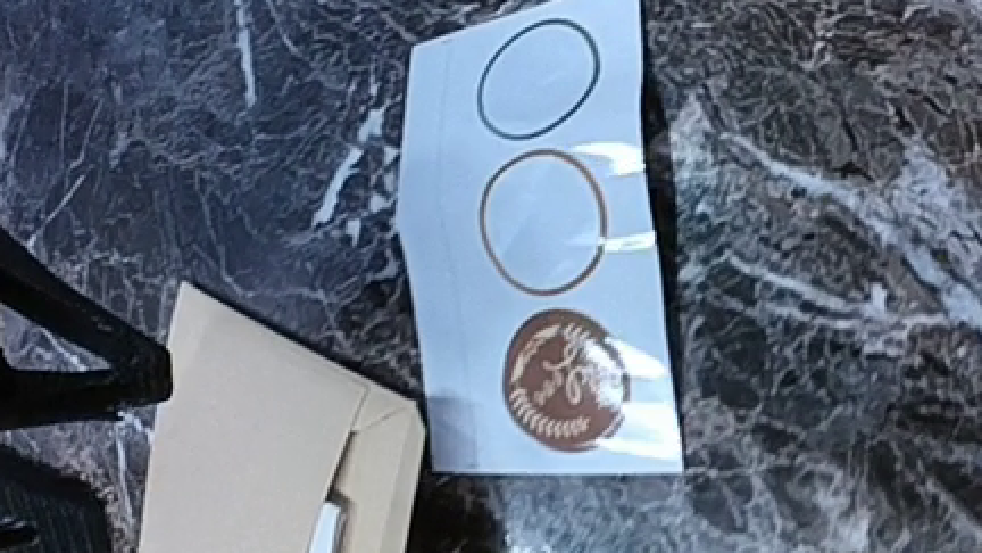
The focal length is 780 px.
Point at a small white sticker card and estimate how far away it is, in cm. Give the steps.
Pixel: (526, 230)
Edges: (510, 17), (553, 472)
Apparent size = sqrt((553 - 510)**2 + (472 - 17)**2) = 457 px
Real size ~ 11.1 cm
Distance from the camera = focal length * real size / apparent size = 780 * 11.1 / 457 = 18.9 cm
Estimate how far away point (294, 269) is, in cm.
21.9
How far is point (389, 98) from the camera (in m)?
0.208
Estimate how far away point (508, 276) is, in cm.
17.9
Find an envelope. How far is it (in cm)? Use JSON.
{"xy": [273, 435], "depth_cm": 21.0}
